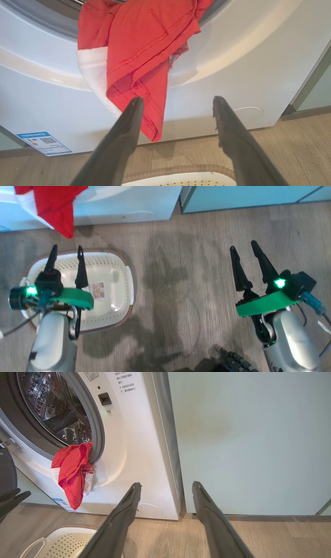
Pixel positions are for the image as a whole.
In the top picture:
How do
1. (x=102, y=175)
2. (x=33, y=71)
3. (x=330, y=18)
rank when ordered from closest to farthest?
(x=102, y=175)
(x=330, y=18)
(x=33, y=71)

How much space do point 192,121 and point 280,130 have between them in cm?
27.7

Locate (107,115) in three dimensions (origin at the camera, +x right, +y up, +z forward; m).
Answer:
(-0.113, -0.045, 0.369)

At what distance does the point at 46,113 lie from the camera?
351mm

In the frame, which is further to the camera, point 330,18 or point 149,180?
point 149,180

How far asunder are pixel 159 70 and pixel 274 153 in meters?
0.402

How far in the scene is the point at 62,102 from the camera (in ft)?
1.085

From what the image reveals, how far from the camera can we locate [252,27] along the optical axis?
0.242 m

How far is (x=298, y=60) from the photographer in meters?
0.279

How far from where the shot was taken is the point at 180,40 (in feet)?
0.707

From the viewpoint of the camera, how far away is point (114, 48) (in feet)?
0.752

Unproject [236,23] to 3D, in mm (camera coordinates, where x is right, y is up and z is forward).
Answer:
(101, 100, 241)

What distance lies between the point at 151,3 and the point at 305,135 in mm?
524

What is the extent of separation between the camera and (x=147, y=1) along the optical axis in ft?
0.732

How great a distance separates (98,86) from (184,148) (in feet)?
1.063

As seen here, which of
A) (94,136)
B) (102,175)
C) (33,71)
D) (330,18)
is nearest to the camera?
(102,175)

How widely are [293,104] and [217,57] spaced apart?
0.927ft

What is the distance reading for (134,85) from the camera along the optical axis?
0.807 ft

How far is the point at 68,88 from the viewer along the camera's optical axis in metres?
0.305

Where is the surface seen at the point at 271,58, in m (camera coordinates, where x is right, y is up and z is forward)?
(0.173, 0.056, 0.273)

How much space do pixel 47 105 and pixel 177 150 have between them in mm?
314

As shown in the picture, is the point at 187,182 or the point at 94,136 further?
the point at 94,136

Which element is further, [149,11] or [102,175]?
[149,11]
